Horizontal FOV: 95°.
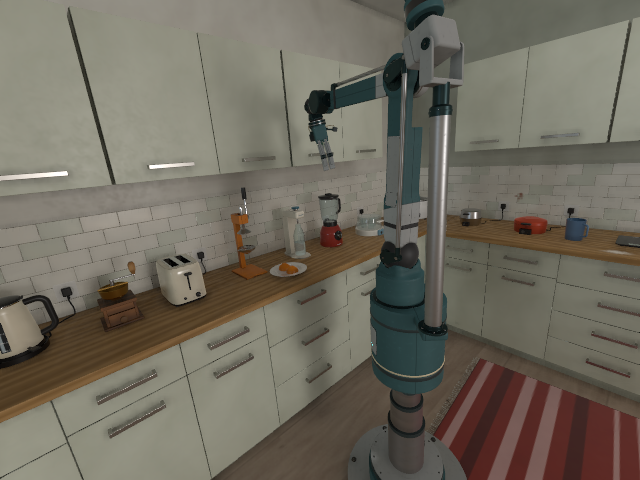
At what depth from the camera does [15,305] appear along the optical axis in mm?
1069

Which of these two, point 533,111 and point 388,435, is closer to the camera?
point 388,435

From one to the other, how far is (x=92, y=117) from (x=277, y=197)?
1.136 metres

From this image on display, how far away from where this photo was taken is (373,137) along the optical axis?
2202 millimetres

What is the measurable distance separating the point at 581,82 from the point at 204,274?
8.282ft

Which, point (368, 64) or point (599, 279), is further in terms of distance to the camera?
point (368, 64)

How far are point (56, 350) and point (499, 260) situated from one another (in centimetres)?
247.6

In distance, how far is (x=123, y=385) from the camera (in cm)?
108.8

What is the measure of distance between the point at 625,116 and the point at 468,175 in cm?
106.0

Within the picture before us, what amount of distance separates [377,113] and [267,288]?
1538mm

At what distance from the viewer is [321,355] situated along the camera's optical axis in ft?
5.919

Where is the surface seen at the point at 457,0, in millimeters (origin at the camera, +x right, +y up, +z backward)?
(1113, 1938, -2372)

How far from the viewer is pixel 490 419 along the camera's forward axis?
1708 mm

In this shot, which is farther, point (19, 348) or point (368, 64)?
point (368, 64)

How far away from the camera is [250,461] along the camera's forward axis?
1581mm

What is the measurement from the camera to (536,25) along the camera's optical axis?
205.7cm

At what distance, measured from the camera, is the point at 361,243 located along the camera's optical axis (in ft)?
7.079

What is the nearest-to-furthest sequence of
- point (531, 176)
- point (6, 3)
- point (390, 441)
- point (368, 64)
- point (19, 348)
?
point (6, 3) → point (19, 348) → point (390, 441) → point (531, 176) → point (368, 64)

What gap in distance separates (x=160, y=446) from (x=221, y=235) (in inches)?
42.90

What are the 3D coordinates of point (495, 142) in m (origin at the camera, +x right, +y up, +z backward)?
(1.277, 0.709, -2.133)

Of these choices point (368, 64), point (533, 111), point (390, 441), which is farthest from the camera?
point (368, 64)

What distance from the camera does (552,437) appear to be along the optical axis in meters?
1.578

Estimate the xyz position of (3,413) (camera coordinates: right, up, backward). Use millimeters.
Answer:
(-924, -507, -856)
